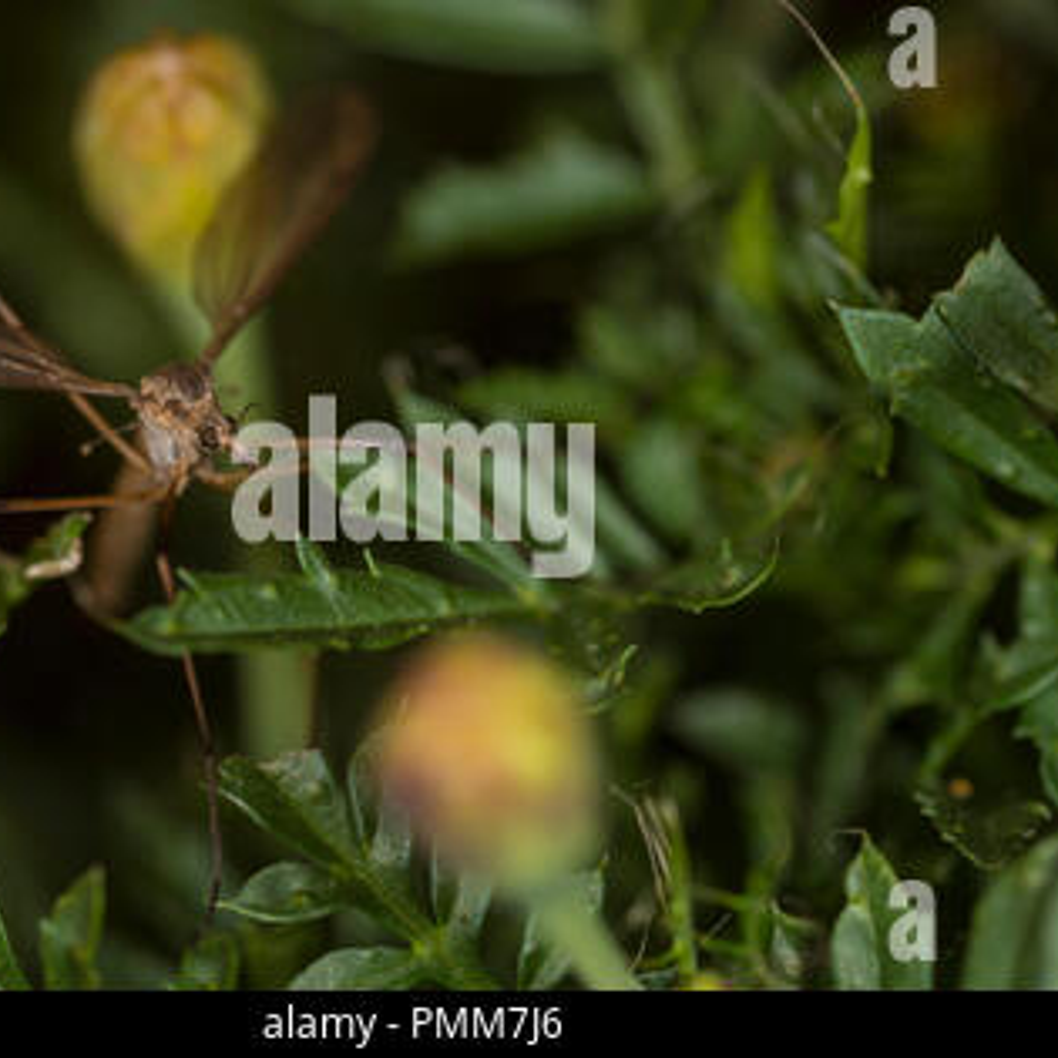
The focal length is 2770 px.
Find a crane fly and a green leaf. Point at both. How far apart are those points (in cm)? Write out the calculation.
Crane fly: pixel (31, 361), depth ~ 14.4 cm
Green leaf: pixel (314, 609), depth ~ 12.4 cm
Gap across the image ~ 2.0 cm
Depth gap = 14.4 - 12.4 = 2.0 cm
Total distance = sqrt(gap across the image**2 + depth gap**2) = sqrt(2.0**2 + 2.0**2) = 2.8 cm
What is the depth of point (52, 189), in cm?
18.8
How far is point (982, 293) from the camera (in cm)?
12.1
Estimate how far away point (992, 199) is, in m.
0.16
